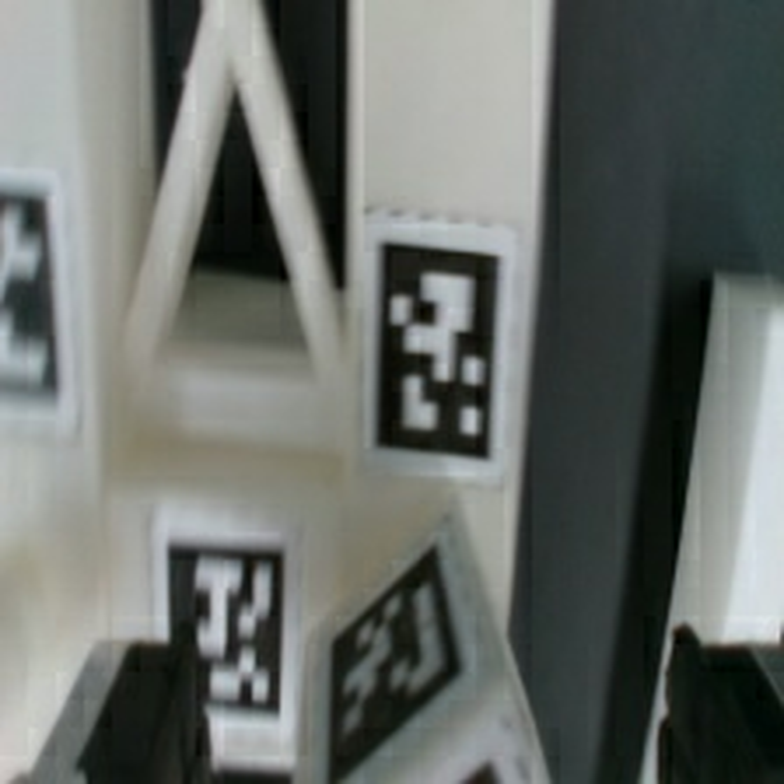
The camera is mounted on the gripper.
From the white tagged block at pixel <421, 666>, is the large square black-and-white tag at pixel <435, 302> down or up in the frame?
(A) down (B) up
Answer:
B
Looking at the gripper camera image, is the large square black-and-white tag wider than 3.7 centimeters?
(A) No (B) Yes
Answer:
A
